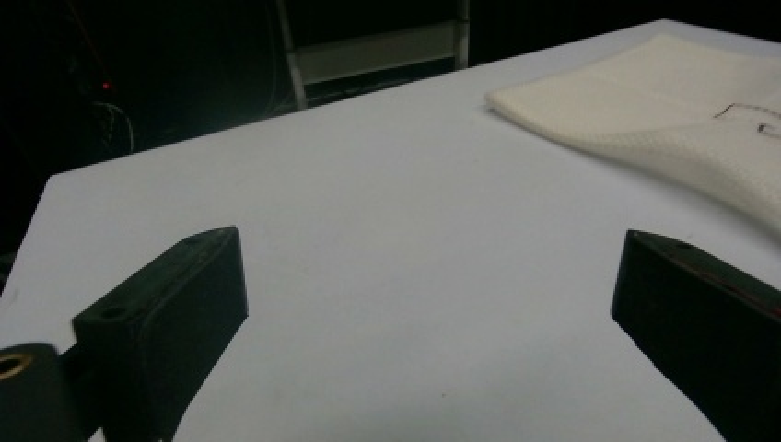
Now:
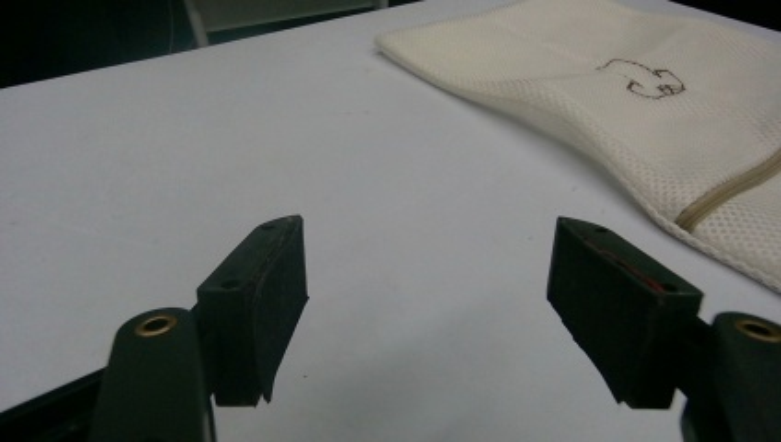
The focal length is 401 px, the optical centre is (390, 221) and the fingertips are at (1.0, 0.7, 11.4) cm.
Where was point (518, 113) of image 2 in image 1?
[647, 162]
